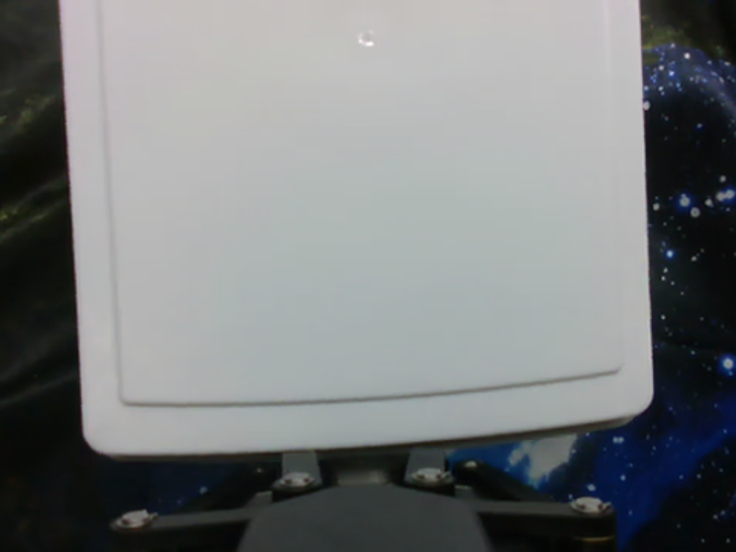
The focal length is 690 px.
which is nearer, the spot at [703, 350] or the spot at [151, 451] Answer: the spot at [151, 451]
If I'm looking through this camera, how far away is the spot at [687, 328]? Answer: 16.8in
How far is it from the spot at [703, 350] over to the spot at [687, 328]? Answer: 0.7in
